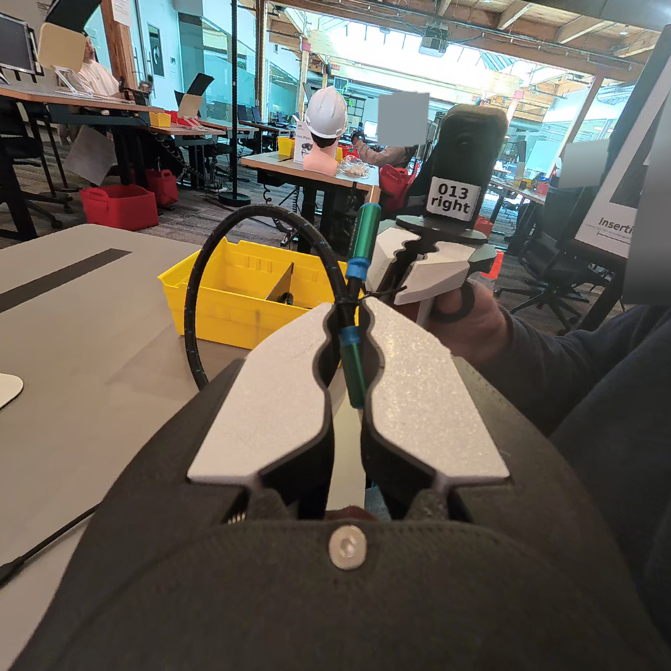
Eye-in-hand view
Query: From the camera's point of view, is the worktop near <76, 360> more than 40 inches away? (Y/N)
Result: N.
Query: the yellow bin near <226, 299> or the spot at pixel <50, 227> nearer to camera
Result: The yellow bin near <226, 299>.
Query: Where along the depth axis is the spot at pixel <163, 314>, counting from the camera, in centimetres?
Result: About 56.1 centimetres.
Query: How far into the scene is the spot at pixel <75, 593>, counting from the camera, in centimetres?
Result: About 5.0 centimetres.
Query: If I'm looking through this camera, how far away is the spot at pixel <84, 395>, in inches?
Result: About 15.7 inches.
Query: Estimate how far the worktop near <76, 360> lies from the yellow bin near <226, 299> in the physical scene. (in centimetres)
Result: About 21.2 centimetres.
